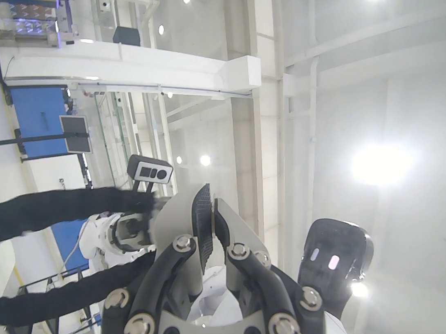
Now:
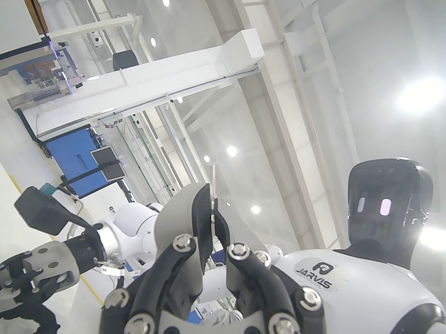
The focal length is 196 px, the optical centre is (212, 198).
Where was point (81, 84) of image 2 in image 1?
[72, 42]
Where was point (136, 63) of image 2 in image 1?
[138, 44]
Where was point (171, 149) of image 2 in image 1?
[145, 139]
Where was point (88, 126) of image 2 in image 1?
[64, 87]
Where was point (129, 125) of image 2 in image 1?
[109, 100]
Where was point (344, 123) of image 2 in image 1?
[309, 169]
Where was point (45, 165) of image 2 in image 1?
[2, 112]
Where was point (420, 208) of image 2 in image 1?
[360, 269]
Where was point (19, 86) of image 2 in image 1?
[5, 20]
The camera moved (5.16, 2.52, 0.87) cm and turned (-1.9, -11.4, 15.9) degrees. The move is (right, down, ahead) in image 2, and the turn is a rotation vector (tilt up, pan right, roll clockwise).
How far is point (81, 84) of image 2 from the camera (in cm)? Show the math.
Match in image 1: (72, 42)
Lens distortion: too large to triangulate
Depth ~ 362.1 cm
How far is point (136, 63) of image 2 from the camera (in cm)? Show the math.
Match in image 1: (138, 44)
Lens distortion: too large to triangulate
Depth ~ 393.0 cm
